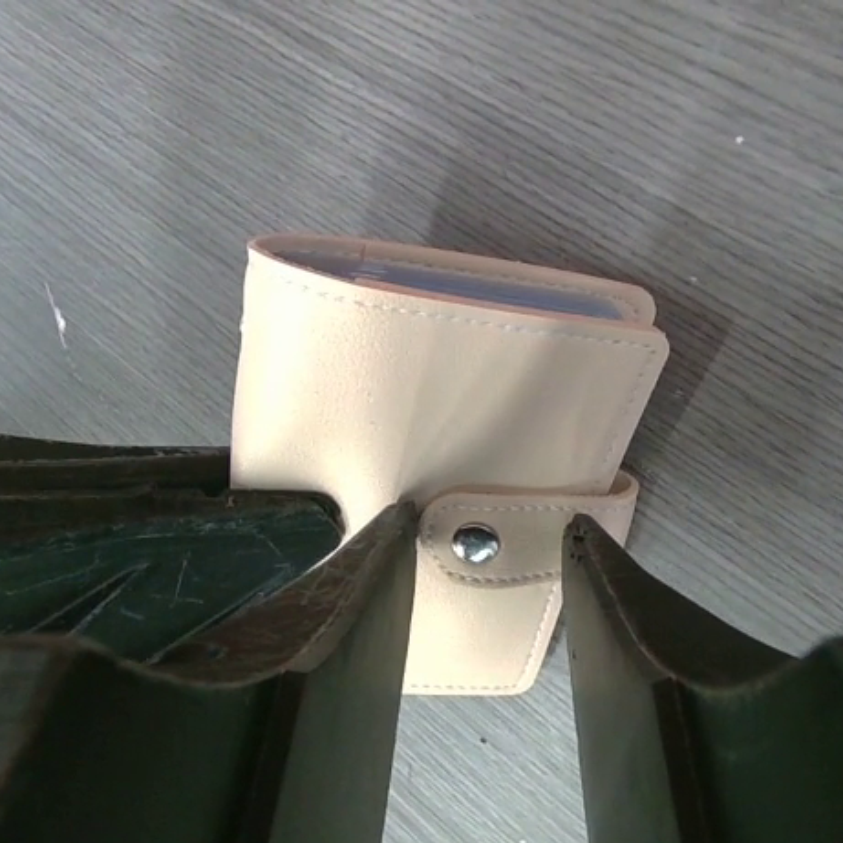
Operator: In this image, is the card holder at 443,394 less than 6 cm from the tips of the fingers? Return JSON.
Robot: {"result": true}
